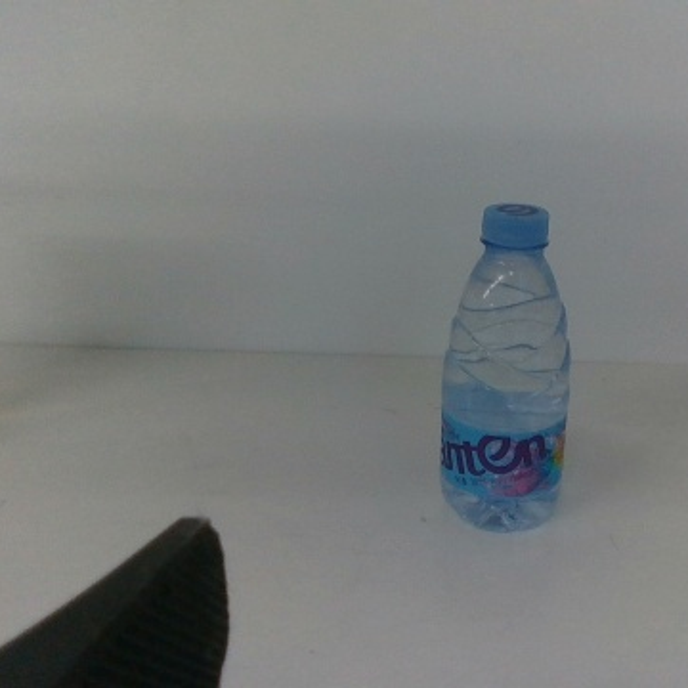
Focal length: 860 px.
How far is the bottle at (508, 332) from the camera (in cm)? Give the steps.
True span ≈ 16.9 cm
Opposite edges: (499, 530), (514, 206)
Span in the image = √((514 - 499)² + (530 - 206)²) = 324 px
Depth = focal length × true span / span in the image = 860 × 16.9 / 324 = 44.9 cm
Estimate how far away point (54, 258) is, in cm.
66.1
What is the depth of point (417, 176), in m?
0.626
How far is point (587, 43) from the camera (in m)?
0.585
